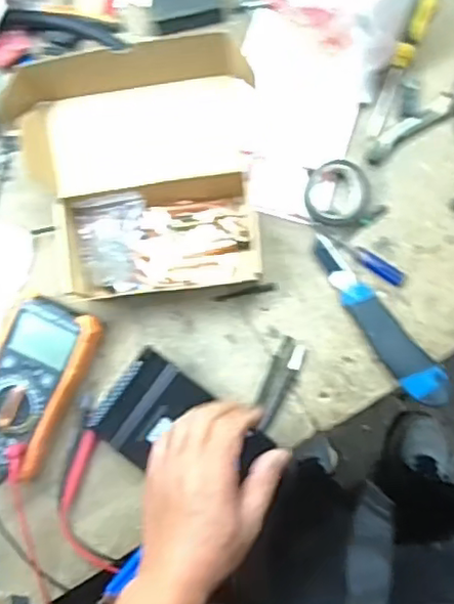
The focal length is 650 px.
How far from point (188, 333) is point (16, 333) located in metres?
0.164

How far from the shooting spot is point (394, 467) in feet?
4.141

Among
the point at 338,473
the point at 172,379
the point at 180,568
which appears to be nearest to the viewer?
the point at 180,568

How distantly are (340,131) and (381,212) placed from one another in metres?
0.089

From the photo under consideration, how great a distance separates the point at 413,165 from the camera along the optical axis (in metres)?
0.630

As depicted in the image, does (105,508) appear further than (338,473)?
No

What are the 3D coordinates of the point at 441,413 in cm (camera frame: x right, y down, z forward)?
(43.5, 22.6, 130.3)

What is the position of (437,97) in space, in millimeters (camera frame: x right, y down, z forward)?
(204, -198, 629)

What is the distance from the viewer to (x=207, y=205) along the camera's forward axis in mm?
643

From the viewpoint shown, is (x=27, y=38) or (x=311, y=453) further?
(x=311, y=453)

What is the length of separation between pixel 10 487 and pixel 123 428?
12.2 centimetres

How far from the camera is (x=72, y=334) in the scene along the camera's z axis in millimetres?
617

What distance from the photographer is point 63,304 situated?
62.8 cm

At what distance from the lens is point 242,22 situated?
661 mm

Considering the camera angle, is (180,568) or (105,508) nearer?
(180,568)

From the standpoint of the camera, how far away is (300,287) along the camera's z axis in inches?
25.21

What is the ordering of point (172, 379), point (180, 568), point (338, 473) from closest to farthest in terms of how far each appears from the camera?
point (180, 568) → point (172, 379) → point (338, 473)

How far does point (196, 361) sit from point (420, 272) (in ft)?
0.781

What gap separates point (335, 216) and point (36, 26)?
364 mm

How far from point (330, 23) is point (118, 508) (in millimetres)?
504

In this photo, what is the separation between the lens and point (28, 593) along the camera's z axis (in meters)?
0.636

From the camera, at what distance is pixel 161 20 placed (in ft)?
2.175

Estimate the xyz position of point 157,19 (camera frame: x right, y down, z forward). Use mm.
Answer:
(-71, -287, 663)
